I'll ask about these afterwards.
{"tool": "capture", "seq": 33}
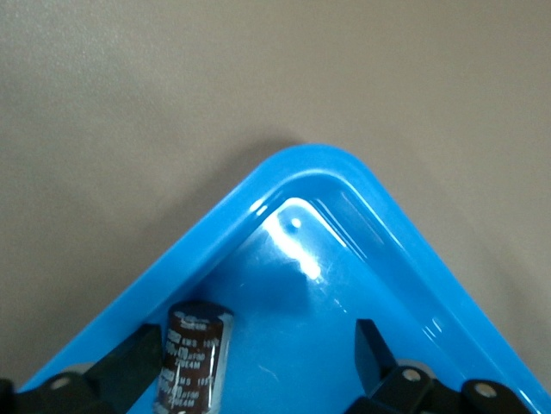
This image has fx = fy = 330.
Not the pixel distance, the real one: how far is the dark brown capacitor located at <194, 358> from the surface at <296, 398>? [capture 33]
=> 7.5 cm.
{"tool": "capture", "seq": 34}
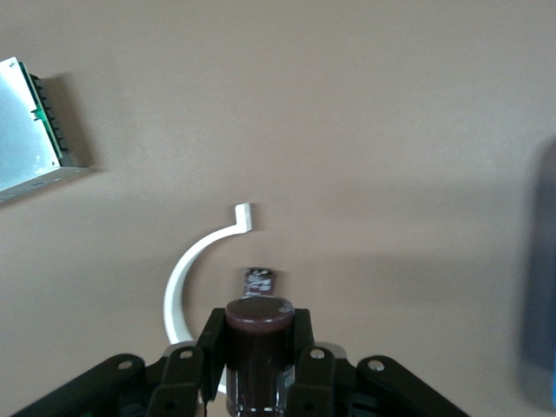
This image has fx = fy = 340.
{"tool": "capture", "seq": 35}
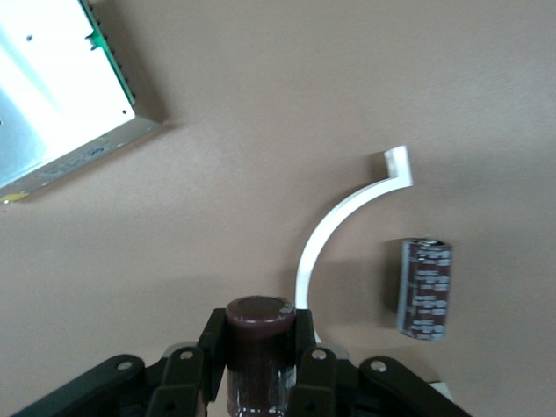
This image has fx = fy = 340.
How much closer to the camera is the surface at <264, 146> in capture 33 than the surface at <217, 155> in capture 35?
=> 6.7 cm.
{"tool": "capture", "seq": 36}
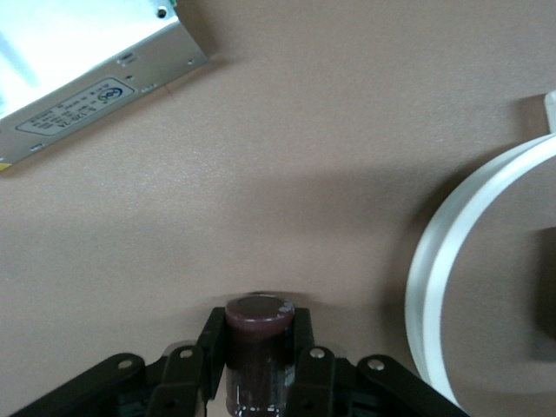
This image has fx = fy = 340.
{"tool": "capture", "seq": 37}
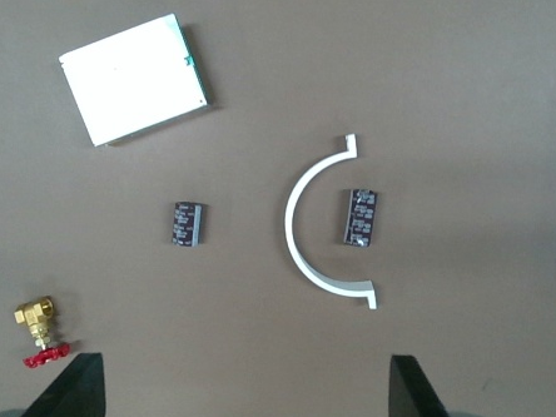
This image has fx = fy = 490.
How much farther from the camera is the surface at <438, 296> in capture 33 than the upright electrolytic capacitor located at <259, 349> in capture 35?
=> 3.3 cm.
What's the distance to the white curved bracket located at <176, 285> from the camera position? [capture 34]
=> 31.1 cm.
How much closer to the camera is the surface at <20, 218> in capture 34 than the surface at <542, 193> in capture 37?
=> 22.4 cm.
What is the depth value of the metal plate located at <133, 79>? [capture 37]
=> 50.2 cm.
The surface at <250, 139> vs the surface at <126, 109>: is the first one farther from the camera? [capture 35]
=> Yes.
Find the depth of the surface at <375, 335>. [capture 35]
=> 24.4 cm.
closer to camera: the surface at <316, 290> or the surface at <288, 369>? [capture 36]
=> The surface at <288, 369>.
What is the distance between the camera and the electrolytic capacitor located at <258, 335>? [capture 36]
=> 13.1 cm.
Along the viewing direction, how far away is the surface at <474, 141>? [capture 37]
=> 55.0 cm.
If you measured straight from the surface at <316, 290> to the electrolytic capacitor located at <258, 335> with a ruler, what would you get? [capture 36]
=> 4.4 cm.
